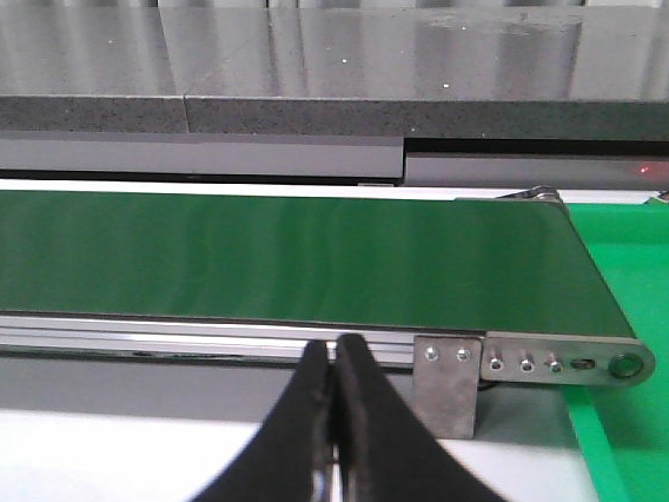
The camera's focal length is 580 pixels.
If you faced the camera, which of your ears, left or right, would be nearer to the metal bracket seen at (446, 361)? left
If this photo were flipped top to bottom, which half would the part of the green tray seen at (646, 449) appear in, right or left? right
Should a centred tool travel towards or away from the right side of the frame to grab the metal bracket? towards
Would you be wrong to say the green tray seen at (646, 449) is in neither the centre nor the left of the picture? no
